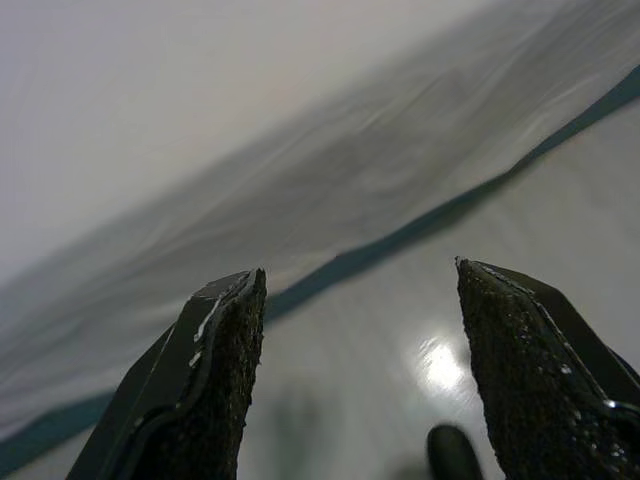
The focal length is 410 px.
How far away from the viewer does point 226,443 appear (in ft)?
0.253

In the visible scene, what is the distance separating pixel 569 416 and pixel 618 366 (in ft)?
0.034

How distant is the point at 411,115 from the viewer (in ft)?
1.253

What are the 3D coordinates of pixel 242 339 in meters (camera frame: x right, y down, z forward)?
(-0.017, 0.021, 0.088)

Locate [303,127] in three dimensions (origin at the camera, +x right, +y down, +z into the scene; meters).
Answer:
(-0.017, -0.095, 0.343)

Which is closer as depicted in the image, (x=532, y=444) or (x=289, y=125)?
(x=532, y=444)

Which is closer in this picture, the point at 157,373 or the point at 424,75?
the point at 157,373

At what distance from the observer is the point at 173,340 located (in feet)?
0.230

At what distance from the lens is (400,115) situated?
1.233ft

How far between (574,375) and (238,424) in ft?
0.209

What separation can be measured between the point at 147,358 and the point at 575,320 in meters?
0.071

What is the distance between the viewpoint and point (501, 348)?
81 millimetres

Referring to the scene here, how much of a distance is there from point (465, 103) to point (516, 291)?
376 millimetres

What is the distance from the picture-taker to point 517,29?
36.1 cm

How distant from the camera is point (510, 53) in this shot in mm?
379

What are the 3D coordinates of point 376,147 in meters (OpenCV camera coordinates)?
(0.051, -0.089, 0.393)

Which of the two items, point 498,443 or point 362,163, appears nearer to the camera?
point 498,443

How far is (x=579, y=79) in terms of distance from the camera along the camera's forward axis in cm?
48.2

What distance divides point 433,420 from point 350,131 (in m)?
0.489

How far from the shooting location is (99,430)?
0.059m

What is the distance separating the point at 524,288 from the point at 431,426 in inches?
25.18
